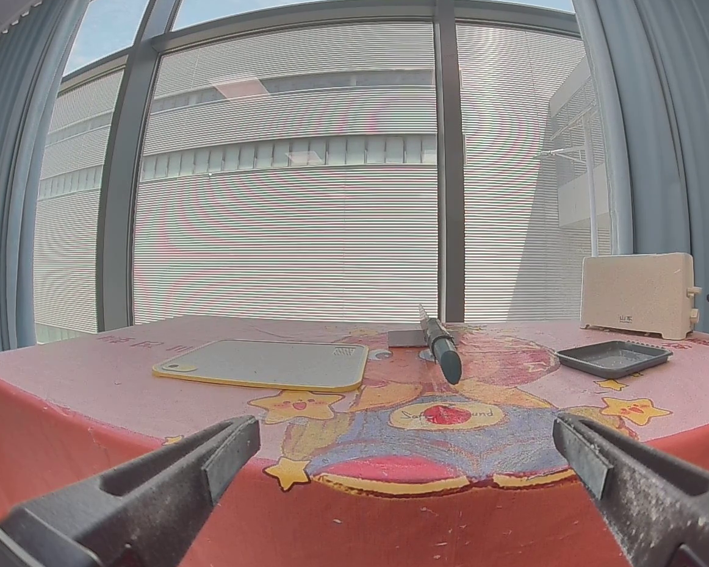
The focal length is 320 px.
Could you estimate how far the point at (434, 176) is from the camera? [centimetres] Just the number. 103.1
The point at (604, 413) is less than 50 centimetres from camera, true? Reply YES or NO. YES
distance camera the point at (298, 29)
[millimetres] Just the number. 1142
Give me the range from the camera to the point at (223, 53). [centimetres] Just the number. 121.0
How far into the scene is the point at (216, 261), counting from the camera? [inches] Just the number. 46.9
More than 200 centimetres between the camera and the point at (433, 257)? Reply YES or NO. NO
